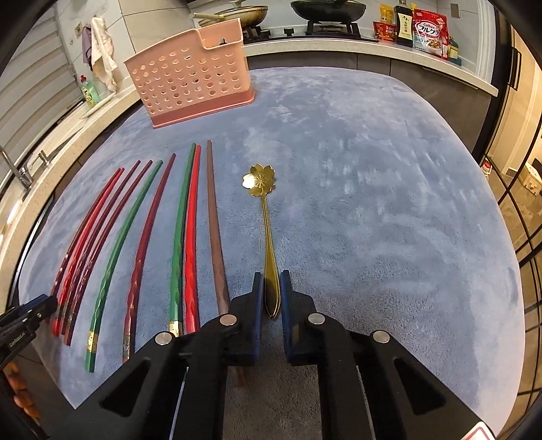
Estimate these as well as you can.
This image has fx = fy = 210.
### Of point (226, 175) and point (304, 278), is the latter farther from the camera?
no

### Check which of point (353, 297) and point (251, 95) is farther from the camera.
point (251, 95)

### Tell me: point (389, 268) or point (381, 85), which is nearer the camera?
point (389, 268)

### Between point (123, 87) and point (353, 297), how far is it?
approx. 42.8 in

### From this vantage point, how far off is point (123, 87)?
approx. 23.4 in

